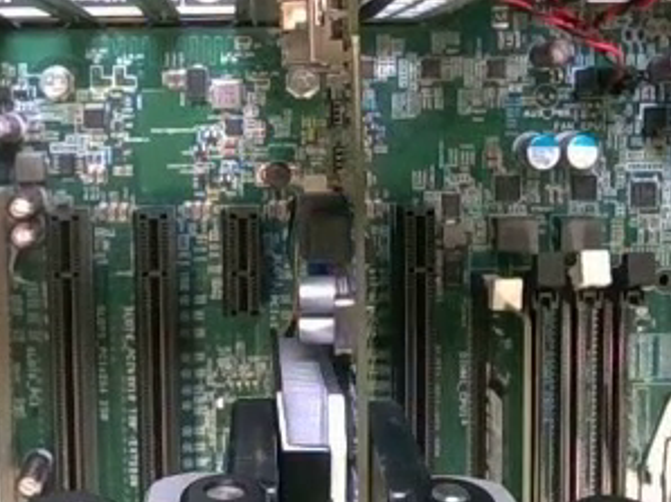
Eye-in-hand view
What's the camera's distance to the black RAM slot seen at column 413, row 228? 8.2 inches
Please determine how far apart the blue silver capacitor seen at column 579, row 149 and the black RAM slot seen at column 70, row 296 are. 4.9 inches
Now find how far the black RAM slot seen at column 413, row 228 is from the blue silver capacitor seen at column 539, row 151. 1.4 inches
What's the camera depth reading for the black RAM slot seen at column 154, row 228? 8.2 inches
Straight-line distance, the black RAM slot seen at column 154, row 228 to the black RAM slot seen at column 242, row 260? 0.9 inches
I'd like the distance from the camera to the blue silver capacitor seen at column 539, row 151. 8.1 inches
